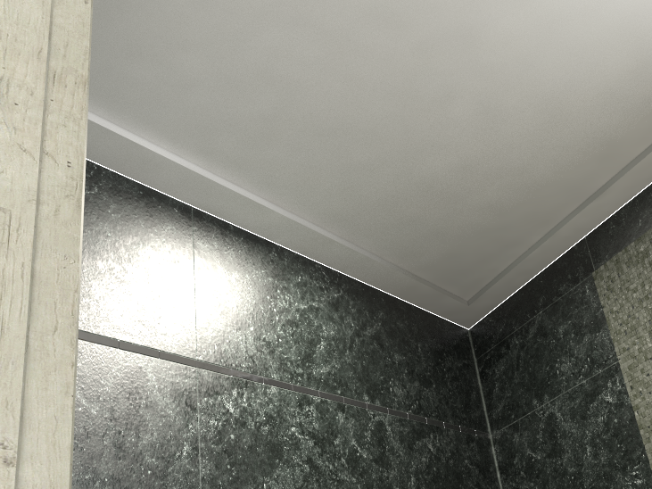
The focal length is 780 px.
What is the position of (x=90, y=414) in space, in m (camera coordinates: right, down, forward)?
(-0.64, 0.47, 2.27)

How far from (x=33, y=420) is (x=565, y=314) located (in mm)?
2969

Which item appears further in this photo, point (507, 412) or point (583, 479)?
point (507, 412)

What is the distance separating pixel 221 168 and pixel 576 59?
1.26 metres

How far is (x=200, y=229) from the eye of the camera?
2.93 meters

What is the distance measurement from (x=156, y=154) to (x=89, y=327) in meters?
0.61

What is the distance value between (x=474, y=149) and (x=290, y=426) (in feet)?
3.98

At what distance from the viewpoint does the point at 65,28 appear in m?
1.21

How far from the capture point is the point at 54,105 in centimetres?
114

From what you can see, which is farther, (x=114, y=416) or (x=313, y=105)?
(x=313, y=105)

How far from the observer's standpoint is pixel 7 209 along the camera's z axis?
996 mm

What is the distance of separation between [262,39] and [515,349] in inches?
87.7

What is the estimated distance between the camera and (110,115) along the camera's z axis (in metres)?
2.53

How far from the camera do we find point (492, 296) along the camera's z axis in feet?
12.9

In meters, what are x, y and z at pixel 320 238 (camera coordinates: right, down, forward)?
(-0.02, -0.02, 3.24)

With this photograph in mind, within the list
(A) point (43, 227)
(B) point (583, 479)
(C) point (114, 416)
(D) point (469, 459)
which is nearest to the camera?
(A) point (43, 227)

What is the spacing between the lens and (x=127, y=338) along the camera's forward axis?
2477mm

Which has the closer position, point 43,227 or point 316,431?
point 43,227

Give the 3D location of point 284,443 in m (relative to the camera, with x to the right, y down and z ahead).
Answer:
(-0.14, 0.70, 2.80)

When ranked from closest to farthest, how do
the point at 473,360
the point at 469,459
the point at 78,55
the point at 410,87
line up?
the point at 78,55
the point at 410,87
the point at 469,459
the point at 473,360

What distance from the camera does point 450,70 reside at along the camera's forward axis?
8.05ft

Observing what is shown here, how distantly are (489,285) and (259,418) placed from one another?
1.55m

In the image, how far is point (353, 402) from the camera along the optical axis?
10.5ft
